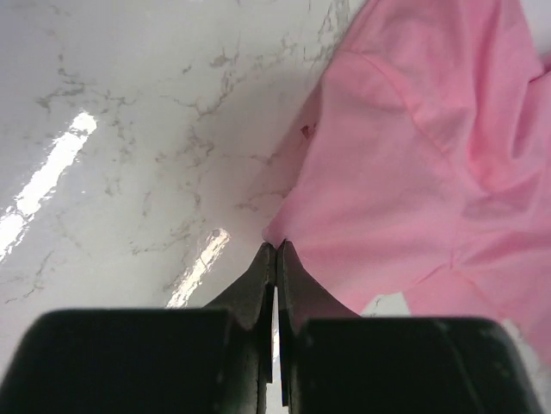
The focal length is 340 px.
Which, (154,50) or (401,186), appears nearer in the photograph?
(154,50)

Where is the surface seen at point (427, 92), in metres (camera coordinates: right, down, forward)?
(0.116, -0.091, 0.264)

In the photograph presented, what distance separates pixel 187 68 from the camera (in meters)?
0.20

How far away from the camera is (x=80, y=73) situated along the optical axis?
0.18m

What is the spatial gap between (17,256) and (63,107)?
0.08 meters

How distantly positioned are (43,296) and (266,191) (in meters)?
0.15

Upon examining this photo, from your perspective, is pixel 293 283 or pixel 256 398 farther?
pixel 293 283

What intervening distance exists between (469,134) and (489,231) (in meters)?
0.10

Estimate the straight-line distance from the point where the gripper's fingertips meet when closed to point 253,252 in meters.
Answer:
0.09

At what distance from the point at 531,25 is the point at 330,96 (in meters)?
0.23

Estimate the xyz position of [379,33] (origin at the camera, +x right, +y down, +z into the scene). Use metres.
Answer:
(0.072, -0.127, 0.242)

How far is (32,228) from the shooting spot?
0.18 metres

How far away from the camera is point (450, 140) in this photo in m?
0.28

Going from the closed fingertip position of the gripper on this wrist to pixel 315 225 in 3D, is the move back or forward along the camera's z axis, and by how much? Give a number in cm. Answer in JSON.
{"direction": "forward", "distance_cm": 7.9}

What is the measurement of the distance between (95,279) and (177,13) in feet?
0.53

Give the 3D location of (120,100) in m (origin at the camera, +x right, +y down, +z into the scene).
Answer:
(-0.090, -0.061, 0.189)

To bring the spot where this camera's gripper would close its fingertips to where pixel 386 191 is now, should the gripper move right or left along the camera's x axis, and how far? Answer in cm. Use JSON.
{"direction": "right", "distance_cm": 8.2}

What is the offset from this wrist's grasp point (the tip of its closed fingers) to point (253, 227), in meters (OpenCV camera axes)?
(-0.017, -0.006, 0.086)

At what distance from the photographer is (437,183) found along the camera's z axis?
0.917 ft

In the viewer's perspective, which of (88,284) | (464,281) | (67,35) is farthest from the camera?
(464,281)

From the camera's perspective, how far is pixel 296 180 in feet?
0.79

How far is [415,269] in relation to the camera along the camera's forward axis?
11.20 inches

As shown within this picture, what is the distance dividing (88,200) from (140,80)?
0.244 ft

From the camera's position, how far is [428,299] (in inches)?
12.19

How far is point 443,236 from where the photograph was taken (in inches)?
11.48

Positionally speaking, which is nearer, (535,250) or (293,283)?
(293,283)

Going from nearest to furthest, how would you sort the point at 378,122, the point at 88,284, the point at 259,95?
the point at 88,284 → the point at 259,95 → the point at 378,122
